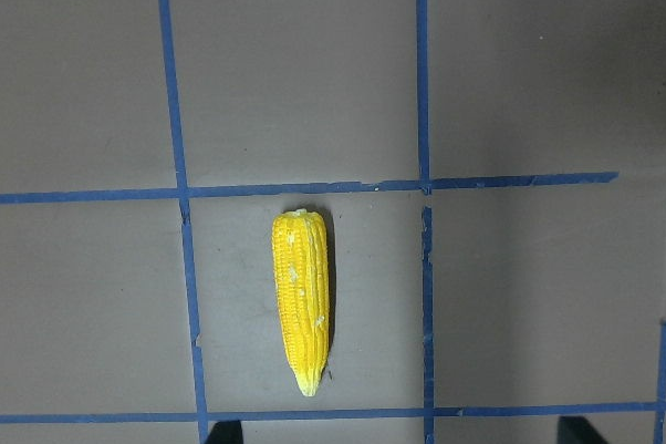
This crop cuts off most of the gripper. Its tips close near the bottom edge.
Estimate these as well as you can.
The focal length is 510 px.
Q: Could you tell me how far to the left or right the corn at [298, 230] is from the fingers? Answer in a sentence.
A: Lining my fingers up with the corn at [298, 230] takes a sideways move of 6.7 cm left.
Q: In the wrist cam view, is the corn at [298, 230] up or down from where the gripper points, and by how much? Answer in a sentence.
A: According to the wrist camera, the corn at [298, 230] sits relative to the claw's center line at 3.7 cm up.
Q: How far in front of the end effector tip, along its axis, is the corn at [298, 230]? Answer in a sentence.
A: The fingertips would draw level with the corn at [298, 230] after a forward move of 31.0 cm.
